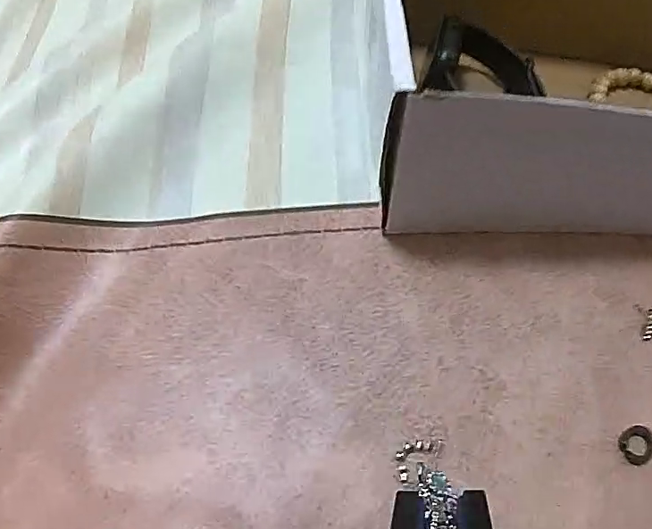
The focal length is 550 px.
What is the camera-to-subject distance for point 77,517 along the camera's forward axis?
148 mm

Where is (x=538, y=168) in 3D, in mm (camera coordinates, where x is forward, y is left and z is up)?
(162, -65, 32)

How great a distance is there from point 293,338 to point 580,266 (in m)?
0.109

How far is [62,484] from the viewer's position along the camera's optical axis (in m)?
0.153

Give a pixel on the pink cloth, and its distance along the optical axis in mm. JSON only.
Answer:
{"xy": [120, 427], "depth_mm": 163}

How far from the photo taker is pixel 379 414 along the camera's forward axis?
164 mm

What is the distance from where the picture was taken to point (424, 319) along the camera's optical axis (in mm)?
180

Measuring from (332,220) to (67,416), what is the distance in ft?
0.379

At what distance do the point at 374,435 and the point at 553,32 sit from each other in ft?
0.697

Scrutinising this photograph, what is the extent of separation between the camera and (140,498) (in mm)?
152

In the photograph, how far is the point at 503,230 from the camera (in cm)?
19.7

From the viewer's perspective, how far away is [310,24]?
25.8 centimetres

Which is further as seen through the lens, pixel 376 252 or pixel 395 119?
pixel 376 252

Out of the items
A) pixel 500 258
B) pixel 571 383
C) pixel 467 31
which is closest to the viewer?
pixel 571 383

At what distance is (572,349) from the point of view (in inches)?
6.82

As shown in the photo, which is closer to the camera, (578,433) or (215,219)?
(578,433)

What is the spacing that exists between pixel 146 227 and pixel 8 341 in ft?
0.217

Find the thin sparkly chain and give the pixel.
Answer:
(437, 508)

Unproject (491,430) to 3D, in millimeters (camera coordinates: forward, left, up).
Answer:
(160, -51, -52)
